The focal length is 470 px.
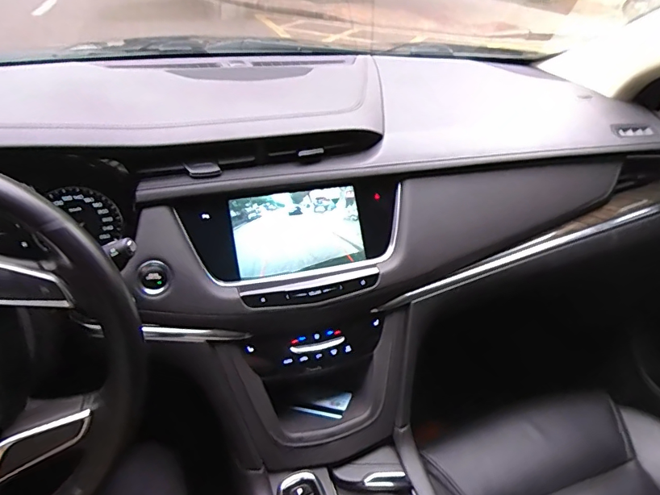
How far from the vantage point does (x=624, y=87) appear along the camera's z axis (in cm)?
88.8

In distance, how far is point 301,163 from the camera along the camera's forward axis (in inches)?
24.16

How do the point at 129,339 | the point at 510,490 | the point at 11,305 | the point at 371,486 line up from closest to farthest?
the point at 11,305 → the point at 129,339 → the point at 371,486 → the point at 510,490

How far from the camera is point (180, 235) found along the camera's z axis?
0.576 metres

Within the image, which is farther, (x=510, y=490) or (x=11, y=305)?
(x=510, y=490)

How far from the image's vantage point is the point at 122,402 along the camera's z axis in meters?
0.448

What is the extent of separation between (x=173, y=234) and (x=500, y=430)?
2.198 feet

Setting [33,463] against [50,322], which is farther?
[50,322]

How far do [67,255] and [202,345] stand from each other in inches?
8.74

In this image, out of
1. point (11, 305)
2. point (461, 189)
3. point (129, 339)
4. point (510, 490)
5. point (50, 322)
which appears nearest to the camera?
point (11, 305)

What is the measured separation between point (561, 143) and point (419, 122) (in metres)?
0.242

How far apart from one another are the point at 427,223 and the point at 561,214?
237 mm

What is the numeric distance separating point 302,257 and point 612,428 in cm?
69.0

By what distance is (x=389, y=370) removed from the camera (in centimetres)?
65.0

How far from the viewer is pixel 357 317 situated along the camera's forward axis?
0.632 metres

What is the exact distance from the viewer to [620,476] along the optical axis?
2.620ft

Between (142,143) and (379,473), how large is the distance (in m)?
0.512

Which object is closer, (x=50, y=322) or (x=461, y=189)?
(x=50, y=322)

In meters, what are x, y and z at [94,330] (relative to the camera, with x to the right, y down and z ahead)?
(-0.288, 0.102, 0.570)

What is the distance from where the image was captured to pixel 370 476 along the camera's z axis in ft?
2.011

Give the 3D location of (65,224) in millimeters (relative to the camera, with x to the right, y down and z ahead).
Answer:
(-227, -20, 400)

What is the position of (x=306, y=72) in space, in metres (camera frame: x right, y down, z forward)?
(-0.043, -0.319, 0.850)

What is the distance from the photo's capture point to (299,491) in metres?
0.489
